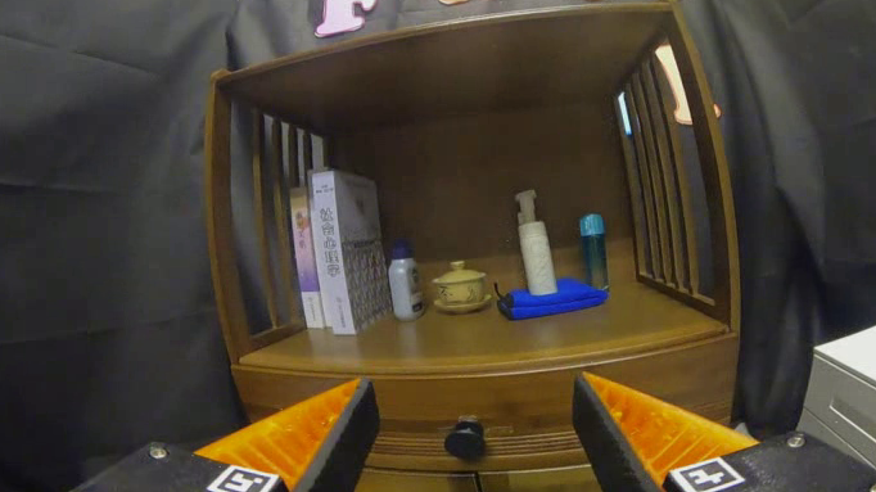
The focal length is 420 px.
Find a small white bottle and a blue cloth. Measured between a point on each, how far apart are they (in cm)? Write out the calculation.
Small white bottle: pixel (402, 267), depth ~ 59.1 cm
Blue cloth: pixel (574, 297), depth ~ 54.1 cm
Difference across the image ~ 24.0 cm
Depth difference = 59.1 - 54.1 = 5.0 cm
Straight-line distance = sqrt(difference across the image**2 + depth difference**2) = sqrt(24.0**2 + 5.0**2) = 24.5 cm
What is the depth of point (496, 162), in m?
0.728
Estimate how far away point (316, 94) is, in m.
0.529
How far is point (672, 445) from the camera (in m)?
0.084
